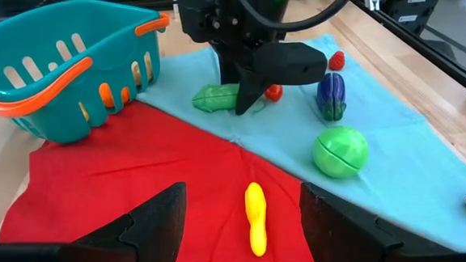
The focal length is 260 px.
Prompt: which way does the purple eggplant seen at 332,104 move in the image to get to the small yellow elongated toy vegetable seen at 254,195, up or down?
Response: Down

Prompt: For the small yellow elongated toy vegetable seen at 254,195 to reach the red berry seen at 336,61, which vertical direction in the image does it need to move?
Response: Up

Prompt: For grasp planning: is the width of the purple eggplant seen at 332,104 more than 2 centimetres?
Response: Yes

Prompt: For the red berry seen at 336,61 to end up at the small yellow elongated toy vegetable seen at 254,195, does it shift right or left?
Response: Left

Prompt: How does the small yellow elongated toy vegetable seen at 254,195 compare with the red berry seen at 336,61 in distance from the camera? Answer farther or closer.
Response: Closer

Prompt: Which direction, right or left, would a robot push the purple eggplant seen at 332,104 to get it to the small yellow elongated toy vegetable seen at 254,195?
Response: Left

